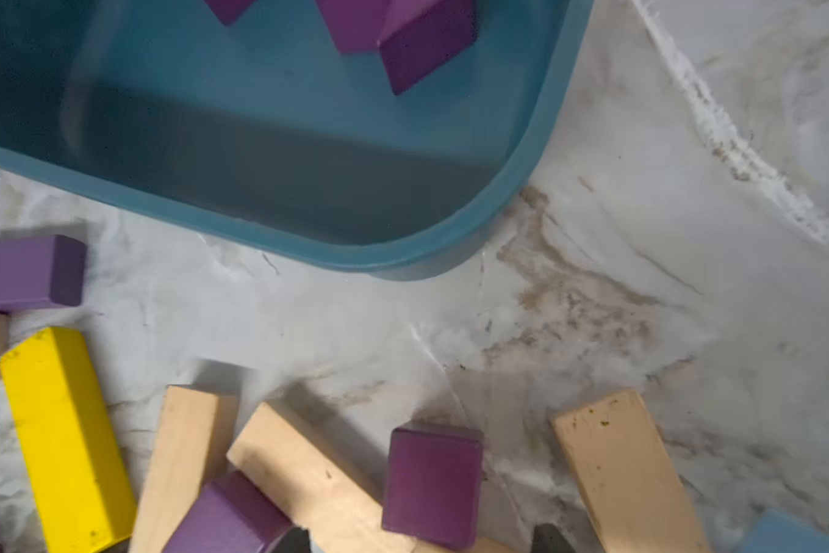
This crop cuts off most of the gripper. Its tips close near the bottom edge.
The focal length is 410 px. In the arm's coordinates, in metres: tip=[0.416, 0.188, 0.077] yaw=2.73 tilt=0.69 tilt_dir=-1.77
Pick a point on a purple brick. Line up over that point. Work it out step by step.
Purple brick: pixel (432, 486)
Spot straight below the gripper: (443, 512)
Error right in the picture ≈ -0.003 m
Error up in the picture ≈ 0.007 m
Picture right, in the arm's axes = (cos(yaw), sin(yaw)) = (cos(2.73), sin(2.73)) = (-0.916, 0.400)
Picture up, in the arm's axes = (-sin(yaw), cos(yaw)) = (-0.400, -0.916)
Move = error right * picture right + error up * picture up = -0.003 * (-0.916, 0.400) + 0.007 * (-0.400, -0.916) = (0.000, -0.008) m
Goal = tip + move = (0.416, 0.188) + (0.000, -0.008) = (0.416, 0.180) m
Length of the move = sqrt(0.000^2 + (-0.008)^2) = 0.008 m
Already lined up (within 0.02 m)? 0.008 < 0.02, so yes
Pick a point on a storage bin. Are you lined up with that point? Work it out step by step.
Storage bin: pixel (431, 171)
Spot straight below the gripper: (443, 512)
Error right in the picture ≈ -0.007 m
Error up in the picture ≈ 0.118 m
Picture right, in the arm's axes = (cos(yaw), sin(yaw)) = (cos(2.73), sin(2.73)) = (-0.916, 0.400)
Picture up, in the arm's axes = (-sin(yaw), cos(yaw)) = (-0.400, -0.916)
Move = error right * picture right + error up * picture up = -0.007 * (-0.916, 0.400) + 0.118 * (-0.400, -0.916) = (-0.041, -0.111) m
Goal = tip + move = (0.416, 0.188) + (-0.041, -0.111) = (0.375, 0.077) m
Length of the move = sqrt((-0.041)^2 + (-0.111)^2) = 0.118 m
Lined up (within 0.02 m)? 0.118 >= 0.02, so no
